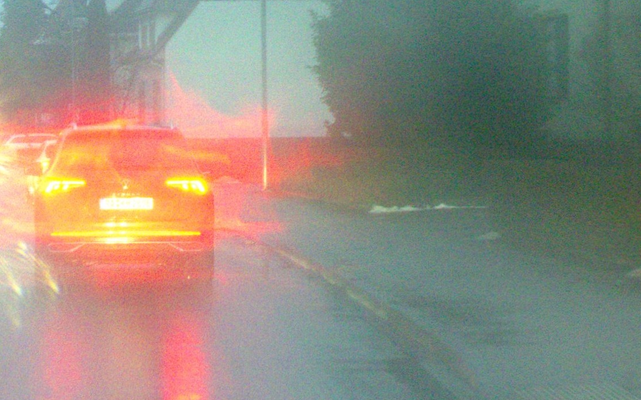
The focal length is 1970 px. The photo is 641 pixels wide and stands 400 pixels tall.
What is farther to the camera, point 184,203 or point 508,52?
point 508,52

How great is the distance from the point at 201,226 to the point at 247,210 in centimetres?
47

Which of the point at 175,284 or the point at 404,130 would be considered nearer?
the point at 175,284

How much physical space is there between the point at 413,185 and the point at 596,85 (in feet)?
17.3

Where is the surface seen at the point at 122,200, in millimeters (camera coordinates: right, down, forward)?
(-1889, 3, 18724)

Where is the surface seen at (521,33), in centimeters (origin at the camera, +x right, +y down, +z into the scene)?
(344, -284, 3395)

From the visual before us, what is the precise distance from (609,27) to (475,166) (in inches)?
178

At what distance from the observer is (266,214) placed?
18.9 meters

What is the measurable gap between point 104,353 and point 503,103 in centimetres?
1648

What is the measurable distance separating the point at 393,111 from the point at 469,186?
202cm

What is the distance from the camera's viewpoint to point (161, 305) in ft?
61.2

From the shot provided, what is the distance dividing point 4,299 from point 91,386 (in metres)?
1.18

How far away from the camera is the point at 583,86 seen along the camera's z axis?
38090 mm

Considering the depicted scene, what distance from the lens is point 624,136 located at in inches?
1377

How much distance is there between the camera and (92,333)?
60.8 ft

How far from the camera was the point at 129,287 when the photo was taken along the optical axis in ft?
61.1

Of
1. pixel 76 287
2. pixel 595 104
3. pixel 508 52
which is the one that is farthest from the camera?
pixel 595 104

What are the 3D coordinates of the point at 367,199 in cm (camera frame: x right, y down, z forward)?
(87, -1, 3617)

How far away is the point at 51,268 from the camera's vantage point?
18.6m

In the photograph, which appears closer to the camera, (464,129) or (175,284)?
(175,284)

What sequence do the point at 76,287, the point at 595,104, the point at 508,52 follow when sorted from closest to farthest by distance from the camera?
1. the point at 76,287
2. the point at 508,52
3. the point at 595,104

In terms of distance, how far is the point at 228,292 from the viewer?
61.6ft

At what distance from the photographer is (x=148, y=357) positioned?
18730 mm
